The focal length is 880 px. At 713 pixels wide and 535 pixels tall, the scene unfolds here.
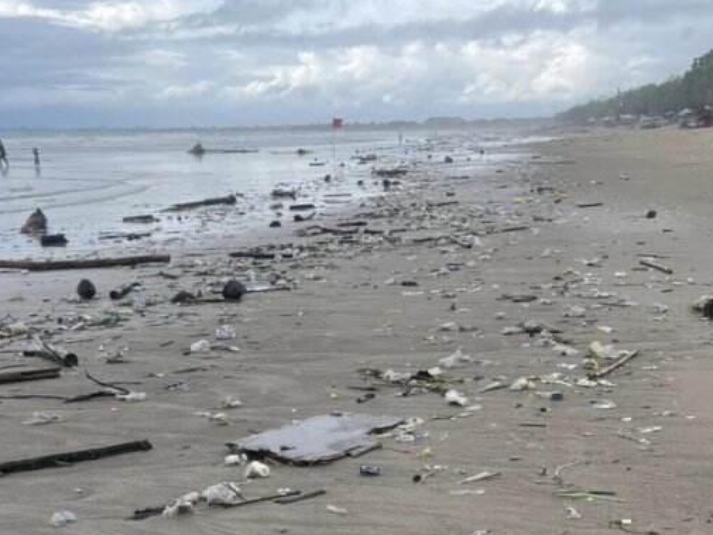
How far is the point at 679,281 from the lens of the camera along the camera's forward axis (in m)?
10.5

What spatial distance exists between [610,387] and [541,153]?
4805 centimetres

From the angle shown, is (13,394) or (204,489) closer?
(204,489)

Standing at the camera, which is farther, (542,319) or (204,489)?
(542,319)

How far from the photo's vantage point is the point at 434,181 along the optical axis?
107ft

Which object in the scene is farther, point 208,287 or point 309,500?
point 208,287

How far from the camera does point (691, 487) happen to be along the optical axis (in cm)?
437

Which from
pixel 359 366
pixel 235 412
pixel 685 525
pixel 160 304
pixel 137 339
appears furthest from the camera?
pixel 160 304

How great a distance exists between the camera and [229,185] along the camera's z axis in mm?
35153

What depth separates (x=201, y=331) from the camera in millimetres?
8943

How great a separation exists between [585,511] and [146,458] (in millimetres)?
2567

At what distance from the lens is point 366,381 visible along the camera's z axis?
6.81 m

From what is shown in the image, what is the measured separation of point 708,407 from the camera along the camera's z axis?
18.6 ft

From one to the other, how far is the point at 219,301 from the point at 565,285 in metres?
4.15

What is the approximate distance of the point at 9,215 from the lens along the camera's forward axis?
25.0m

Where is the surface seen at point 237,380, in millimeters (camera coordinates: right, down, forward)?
(-953, 908, 7036)

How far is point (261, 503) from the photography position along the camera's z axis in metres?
4.37

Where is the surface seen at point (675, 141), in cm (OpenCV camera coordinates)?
(1776, -700, 4901)

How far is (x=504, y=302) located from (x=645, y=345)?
2345mm

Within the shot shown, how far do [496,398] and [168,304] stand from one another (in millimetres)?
5569

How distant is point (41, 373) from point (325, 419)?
276cm

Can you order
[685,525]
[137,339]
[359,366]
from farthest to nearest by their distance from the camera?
1. [137,339]
2. [359,366]
3. [685,525]

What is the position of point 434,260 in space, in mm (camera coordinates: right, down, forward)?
(1171, -107, 13238)
